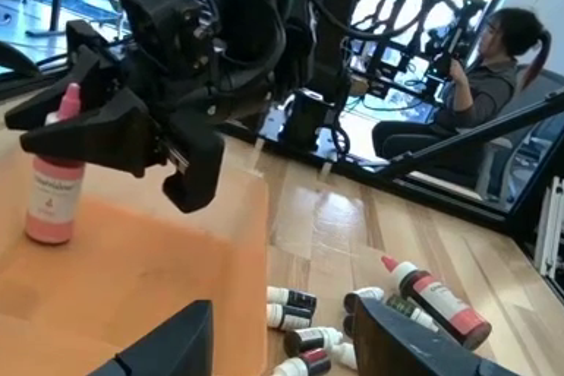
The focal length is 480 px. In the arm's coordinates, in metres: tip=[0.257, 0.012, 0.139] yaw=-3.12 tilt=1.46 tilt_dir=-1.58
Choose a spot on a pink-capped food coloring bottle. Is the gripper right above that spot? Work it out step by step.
Pink-capped food coloring bottle: pixel (53, 170)
Where the gripper would land: below the picture
Offset right in the picture ≈ -0.123 m
Offset up in the picture ≈ 0.221 m
Picture right, in the arm's axes = (cos(yaw), sin(yaw)) = (cos(-3.12), sin(-3.12)) = (-1.000, -0.022)
Picture up, in the arm's axes = (-sin(yaw), cos(yaw)) = (0.022, -1.000)
Move = offset right × picture right + offset up × picture up = -0.123 × (-1.000, -0.022) + 0.221 × (0.022, -1.000) = (0.128, -0.218) m
Goal = tip + move = (0.257, 0.012) + (0.128, -0.218) = (0.385, -0.206) m
Length of the move = √(0.128² + (-0.218)²) = 0.253 m
Lined up (within 0.02 m)? 0.253 ≥ 0.02, so no
